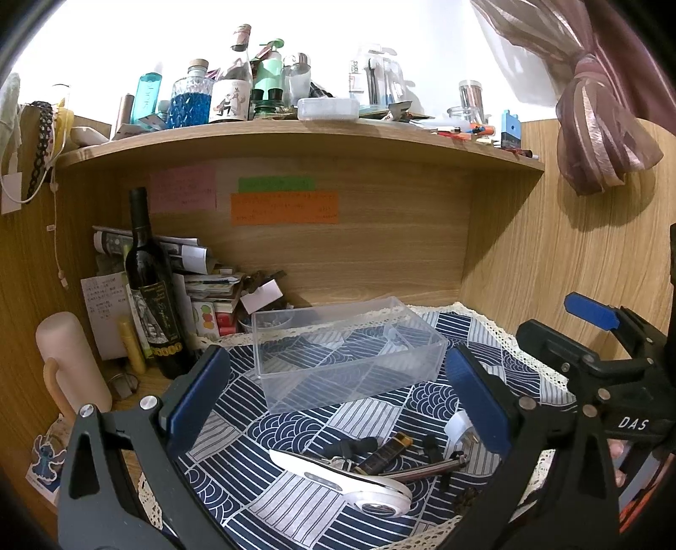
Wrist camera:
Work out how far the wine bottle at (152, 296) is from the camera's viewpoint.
284 millimeters
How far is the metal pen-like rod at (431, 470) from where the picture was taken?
198 millimeters
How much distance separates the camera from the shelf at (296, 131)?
242 millimeters
